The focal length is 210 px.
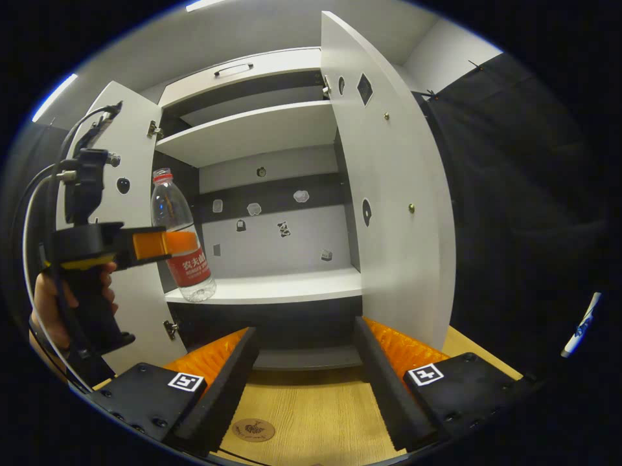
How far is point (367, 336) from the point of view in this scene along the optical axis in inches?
4.46

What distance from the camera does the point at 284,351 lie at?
43.6 centimetres

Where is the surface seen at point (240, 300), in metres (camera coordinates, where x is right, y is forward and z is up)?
(-0.153, 0.408, -0.167)

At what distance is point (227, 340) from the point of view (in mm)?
113

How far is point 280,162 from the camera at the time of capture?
665 millimetres

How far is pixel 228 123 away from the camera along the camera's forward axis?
37.7 cm

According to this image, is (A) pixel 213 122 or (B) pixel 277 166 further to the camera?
(B) pixel 277 166

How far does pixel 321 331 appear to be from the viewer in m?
0.519

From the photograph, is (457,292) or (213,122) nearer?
(213,122)

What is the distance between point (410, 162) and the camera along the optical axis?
0.142m

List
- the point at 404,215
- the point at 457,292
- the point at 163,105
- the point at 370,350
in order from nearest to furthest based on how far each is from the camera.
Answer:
1. the point at 370,350
2. the point at 404,215
3. the point at 163,105
4. the point at 457,292

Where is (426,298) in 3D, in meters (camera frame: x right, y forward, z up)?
(0.093, 0.139, -0.058)

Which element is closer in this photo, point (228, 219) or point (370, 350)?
point (370, 350)

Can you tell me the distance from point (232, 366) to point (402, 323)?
17.6 cm

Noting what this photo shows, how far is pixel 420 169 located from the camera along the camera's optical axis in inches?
5.11

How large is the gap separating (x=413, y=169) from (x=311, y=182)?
1.818ft

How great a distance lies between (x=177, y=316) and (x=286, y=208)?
515 mm

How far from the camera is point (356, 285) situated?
421 millimetres

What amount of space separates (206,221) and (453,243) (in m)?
0.744

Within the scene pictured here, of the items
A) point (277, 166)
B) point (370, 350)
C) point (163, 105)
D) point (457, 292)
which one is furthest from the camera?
point (457, 292)

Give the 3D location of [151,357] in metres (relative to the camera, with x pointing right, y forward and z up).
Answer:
(-0.365, 0.284, -0.329)

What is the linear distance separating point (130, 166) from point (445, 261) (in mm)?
557

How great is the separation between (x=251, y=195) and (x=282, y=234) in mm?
188
